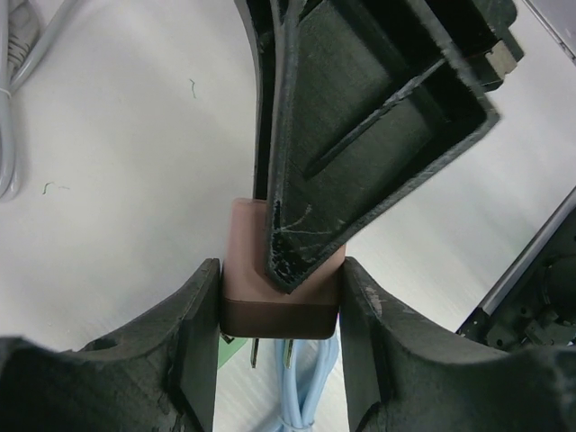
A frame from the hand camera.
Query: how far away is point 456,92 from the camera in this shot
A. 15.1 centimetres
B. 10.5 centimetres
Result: B.
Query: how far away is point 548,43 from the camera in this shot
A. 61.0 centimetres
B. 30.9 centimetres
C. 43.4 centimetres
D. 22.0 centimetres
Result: C.
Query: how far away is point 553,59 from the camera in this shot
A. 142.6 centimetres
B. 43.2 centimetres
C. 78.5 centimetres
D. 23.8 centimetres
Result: B.
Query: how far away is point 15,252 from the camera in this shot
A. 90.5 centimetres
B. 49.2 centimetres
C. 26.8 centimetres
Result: C.
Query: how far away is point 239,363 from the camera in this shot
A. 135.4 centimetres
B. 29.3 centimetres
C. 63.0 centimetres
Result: B.
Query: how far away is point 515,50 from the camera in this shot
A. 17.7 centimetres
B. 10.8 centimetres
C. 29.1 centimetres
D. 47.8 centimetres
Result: B.
